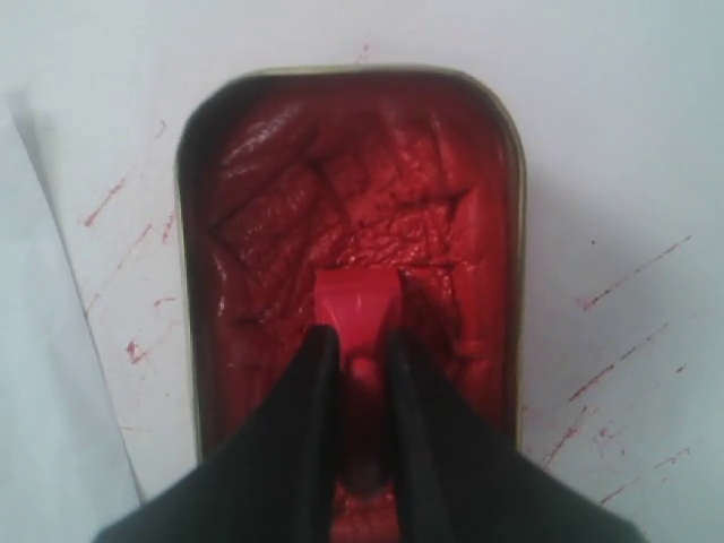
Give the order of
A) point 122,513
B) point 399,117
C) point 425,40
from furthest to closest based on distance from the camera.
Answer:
point 122,513 → point 425,40 → point 399,117

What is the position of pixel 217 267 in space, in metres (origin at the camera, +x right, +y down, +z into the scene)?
(-0.032, 0.004, 0.126)

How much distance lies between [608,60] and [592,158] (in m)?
0.028

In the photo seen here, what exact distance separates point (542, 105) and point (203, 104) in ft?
0.309

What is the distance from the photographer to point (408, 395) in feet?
0.294

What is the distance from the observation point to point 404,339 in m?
0.110

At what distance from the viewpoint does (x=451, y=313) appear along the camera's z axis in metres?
0.126

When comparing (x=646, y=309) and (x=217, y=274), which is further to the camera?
(x=646, y=309)

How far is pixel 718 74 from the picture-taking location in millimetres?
162

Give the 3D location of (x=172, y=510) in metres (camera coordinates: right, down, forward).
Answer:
(-0.020, 0.028, 0.061)

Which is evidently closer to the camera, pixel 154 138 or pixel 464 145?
pixel 464 145

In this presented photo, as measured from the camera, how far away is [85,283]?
0.166 m

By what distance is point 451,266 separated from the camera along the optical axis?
0.125m

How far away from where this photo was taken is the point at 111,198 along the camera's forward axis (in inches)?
6.36

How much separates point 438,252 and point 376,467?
4.7 centimetres

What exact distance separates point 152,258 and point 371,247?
76 mm

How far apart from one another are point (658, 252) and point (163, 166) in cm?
14.9

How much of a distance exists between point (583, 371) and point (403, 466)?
107 mm

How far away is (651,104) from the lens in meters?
0.163

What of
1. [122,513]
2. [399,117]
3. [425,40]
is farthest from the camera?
[122,513]

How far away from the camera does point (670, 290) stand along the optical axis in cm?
17.4

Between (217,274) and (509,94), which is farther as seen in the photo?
(509,94)

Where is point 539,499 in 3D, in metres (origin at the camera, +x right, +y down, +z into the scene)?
(0.020, 0.028, 0.063)
